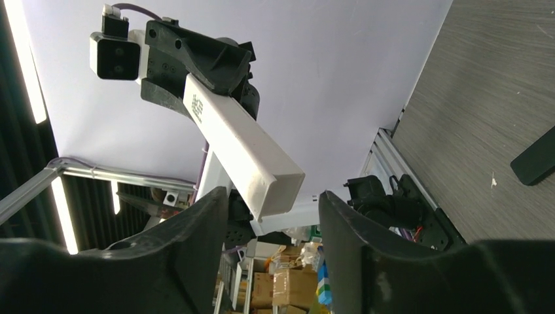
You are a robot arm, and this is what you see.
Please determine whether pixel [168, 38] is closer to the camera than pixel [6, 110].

Yes

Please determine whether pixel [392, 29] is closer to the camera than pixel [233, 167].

No

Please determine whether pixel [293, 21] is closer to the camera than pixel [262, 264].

Yes

